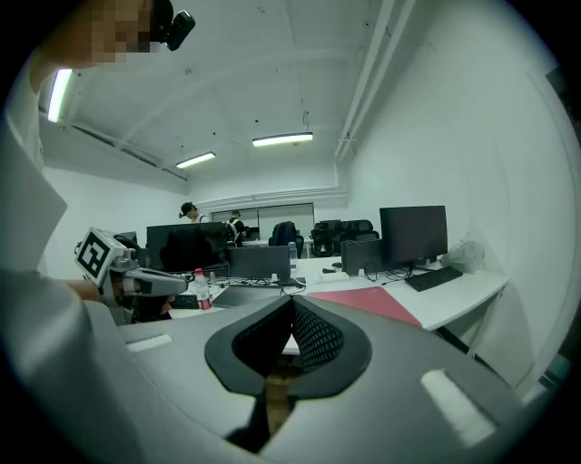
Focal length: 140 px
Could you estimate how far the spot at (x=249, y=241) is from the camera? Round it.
3.9 m
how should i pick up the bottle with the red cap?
grip it gently around the middle and keep it upright so it doesn't tip or get crushed.
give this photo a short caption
gripper's view of a white-walled office
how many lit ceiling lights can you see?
three
